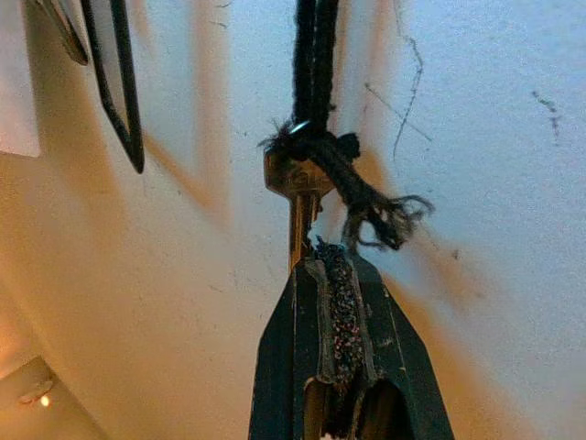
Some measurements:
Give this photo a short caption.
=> Gripper at a key hanging on a black cord
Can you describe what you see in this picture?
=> A key tied to a frayed black cord hangs against a pale, scuffed wall, with the dark jaws of my gripper right at its lower end.
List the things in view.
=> Key, black cord, gripper jaws, pale wall, dark-edged object, small light
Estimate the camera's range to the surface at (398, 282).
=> about 110 millimeters
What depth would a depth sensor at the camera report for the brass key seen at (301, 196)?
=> about 100 millimeters
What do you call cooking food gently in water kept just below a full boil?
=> Simmering
